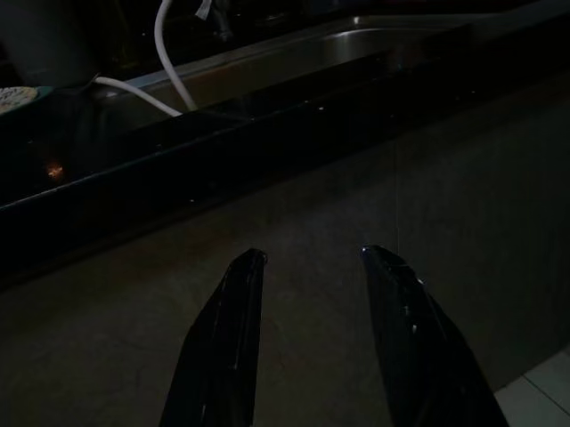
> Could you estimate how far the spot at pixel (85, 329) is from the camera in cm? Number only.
27.6
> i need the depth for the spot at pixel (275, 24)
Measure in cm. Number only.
69.5
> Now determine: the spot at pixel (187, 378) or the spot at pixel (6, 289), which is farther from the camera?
spot at pixel (6, 289)
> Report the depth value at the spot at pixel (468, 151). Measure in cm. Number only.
37.1
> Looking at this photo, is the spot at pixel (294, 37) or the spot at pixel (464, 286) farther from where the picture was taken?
spot at pixel (294, 37)
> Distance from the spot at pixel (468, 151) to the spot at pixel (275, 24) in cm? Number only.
49.1
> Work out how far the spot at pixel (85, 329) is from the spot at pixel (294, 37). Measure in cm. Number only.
60.4
